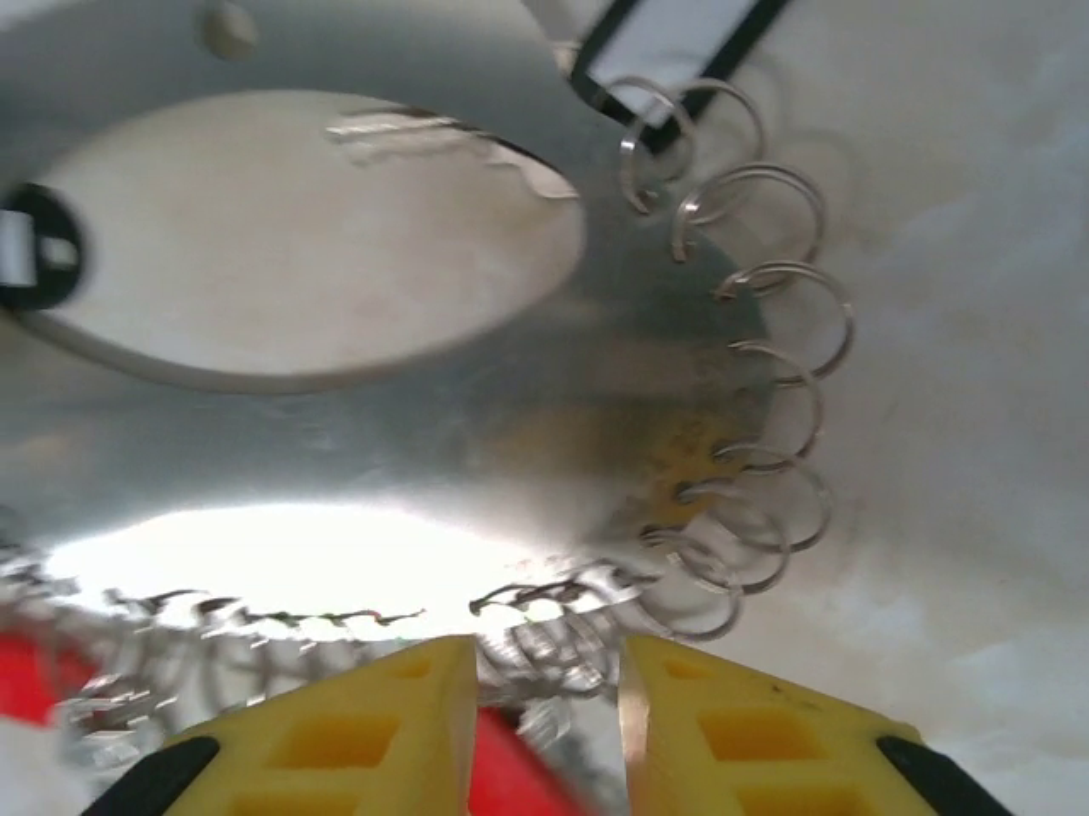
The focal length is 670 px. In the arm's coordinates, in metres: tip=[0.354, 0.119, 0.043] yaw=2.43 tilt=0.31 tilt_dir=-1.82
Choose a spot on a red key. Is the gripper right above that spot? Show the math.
Red key: at (511, 757)
Where the gripper would land: (573, 569)
Error right in the image: about -0.012 m
Error up in the image: about -0.041 m
Image right, in the arm's axes = (cos(yaw), sin(yaw)) = (cos(2.43), sin(2.43)) = (-0.757, 0.653)
Image up, in the arm's axes = (-sin(yaw), cos(yaw)) = (-0.653, -0.757)
Move = error right * image right + error up * image up = -0.012 * (-0.757, 0.653) + (-0.041) * (-0.653, -0.757) = (0.036, 0.023) m
Target = tip + move = (0.354, 0.119) + (0.036, 0.023) = (0.390, 0.142) m
Length of the move = sqrt(0.036^2 + 0.023^2) = 0.043 m
Lined up (within 0.02 m)? 0.043 >= 0.02, so no
